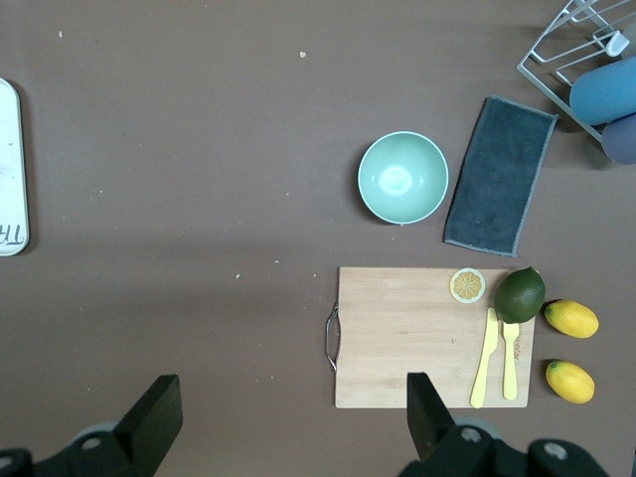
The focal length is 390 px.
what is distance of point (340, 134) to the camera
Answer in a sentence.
Point (340, 134) lies at roughly 0.599 m from the camera.
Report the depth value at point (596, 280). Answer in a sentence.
The depth of point (596, 280) is 0.643 m.
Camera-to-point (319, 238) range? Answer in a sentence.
Seen from the camera, point (319, 238) lies at a depth of 0.614 m.
